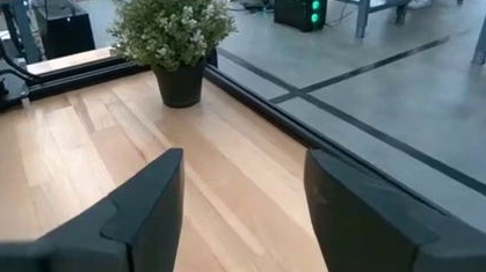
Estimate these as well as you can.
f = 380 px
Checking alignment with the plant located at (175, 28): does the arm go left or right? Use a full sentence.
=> Compared with the jaws, the plant located at (175, 28) is off to the left.
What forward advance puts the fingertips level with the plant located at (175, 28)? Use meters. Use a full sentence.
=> Ignoring sideways offset, the plant located at (175, 28) is ahead of the fingertips along the gripper's axis by 0.434 meters.
